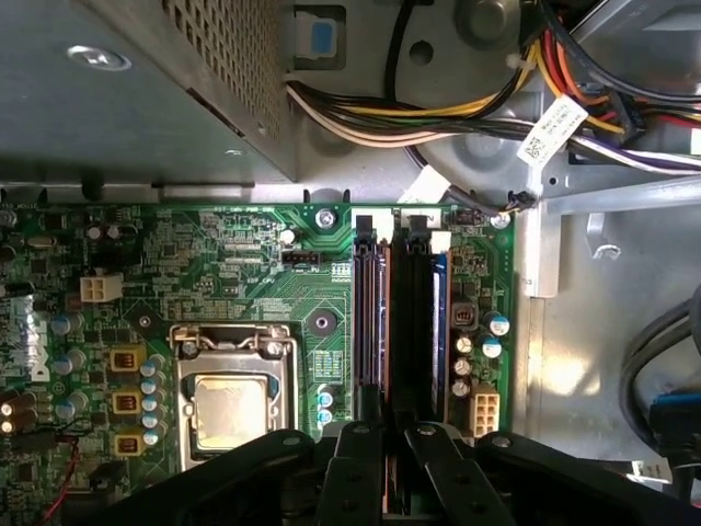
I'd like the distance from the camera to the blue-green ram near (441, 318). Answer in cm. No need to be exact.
16 centimetres

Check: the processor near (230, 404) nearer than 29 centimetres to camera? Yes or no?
Yes

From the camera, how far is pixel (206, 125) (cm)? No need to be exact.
8 centimetres

